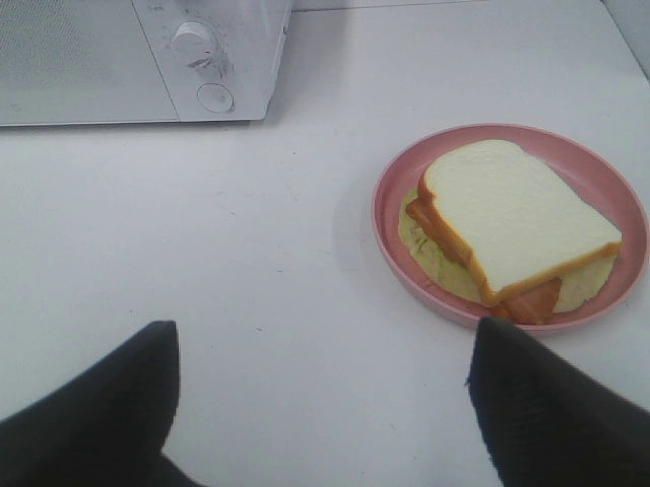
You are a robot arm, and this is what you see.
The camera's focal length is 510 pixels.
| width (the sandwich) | 15.0 centimeters. |
